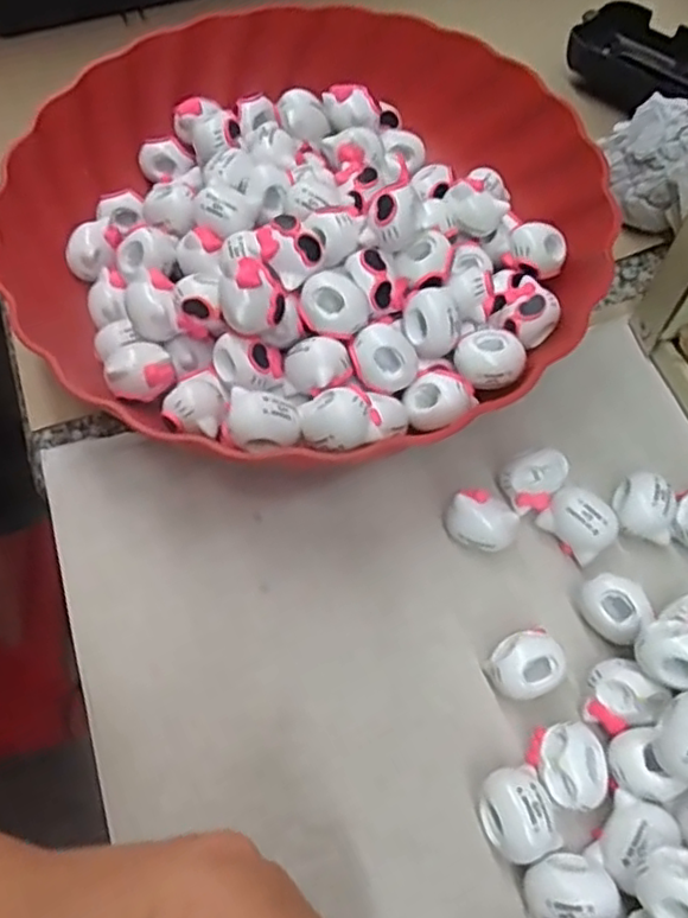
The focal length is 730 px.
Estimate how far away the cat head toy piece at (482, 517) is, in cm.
27.1
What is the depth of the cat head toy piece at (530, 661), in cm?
24.7
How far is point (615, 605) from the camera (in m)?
0.248
